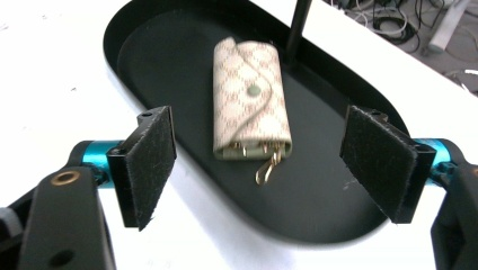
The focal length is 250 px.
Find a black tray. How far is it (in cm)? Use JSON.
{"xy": [313, 207], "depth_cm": 18.2}
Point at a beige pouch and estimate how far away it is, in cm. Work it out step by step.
Pixel: (251, 123)
Edge pixels: (214, 111), (285, 111)
Apparent size = 285 − 214 = 71 px
Actual size ≈ 5.6 cm
Distance = focal length × actual size ÷ apparent size = 250 × 5.6 ÷ 71 = 19.7 cm
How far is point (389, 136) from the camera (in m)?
0.086
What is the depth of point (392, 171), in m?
0.084
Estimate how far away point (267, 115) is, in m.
0.186
